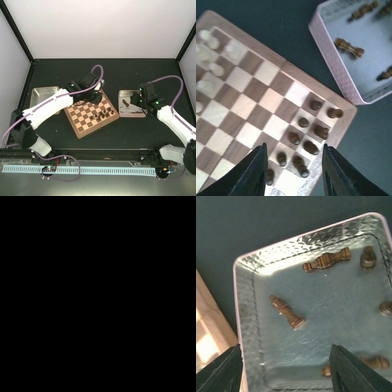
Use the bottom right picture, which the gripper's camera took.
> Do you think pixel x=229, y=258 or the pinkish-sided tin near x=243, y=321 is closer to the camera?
The pinkish-sided tin near x=243, y=321.
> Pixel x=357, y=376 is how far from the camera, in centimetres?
Around 6.2 centimetres.
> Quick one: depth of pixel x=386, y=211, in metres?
Around 0.209 metres.
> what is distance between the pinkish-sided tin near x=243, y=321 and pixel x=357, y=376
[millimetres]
Around 163 millimetres.
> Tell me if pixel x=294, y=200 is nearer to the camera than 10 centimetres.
Nope.
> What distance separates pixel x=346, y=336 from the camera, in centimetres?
Around 20.0 centimetres.
